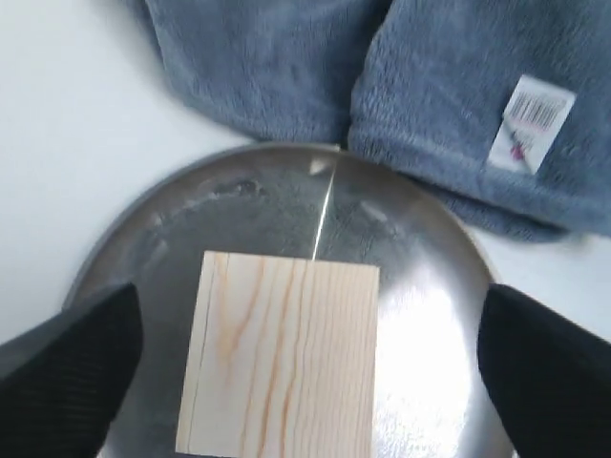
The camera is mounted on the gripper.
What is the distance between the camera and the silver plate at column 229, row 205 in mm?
290 millimetres.
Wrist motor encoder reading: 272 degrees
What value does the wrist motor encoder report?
The wrist motor encoder reports 272 degrees.
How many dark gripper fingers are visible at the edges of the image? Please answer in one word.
Two
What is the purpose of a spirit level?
A spirit level is used to check whether a surface is horizontal or vertical.
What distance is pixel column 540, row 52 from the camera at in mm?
253 millimetres.
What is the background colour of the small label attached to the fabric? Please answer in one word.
White
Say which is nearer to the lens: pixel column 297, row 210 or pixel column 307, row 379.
Pixel column 307, row 379.
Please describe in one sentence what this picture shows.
A wooden block rests on a round metal plate, with a folded cloth lying behind it on a pale surface.
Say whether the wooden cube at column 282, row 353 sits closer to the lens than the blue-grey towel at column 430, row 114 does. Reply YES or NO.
YES.
